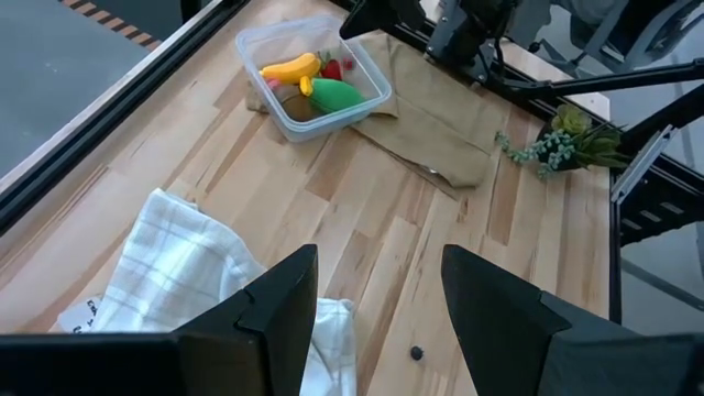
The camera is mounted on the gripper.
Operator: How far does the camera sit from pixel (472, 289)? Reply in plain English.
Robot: Depth: 8.5 cm.
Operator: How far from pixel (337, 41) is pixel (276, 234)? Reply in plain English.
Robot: roughly 31.5 cm
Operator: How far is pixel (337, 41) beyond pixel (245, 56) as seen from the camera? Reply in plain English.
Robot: It's 9.3 cm farther away.
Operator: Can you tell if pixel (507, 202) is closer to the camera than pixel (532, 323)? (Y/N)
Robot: N
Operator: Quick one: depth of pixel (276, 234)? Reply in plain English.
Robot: I'd estimate 43.2 cm.
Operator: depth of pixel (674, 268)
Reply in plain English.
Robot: It's roughly 190.6 cm from the lens.
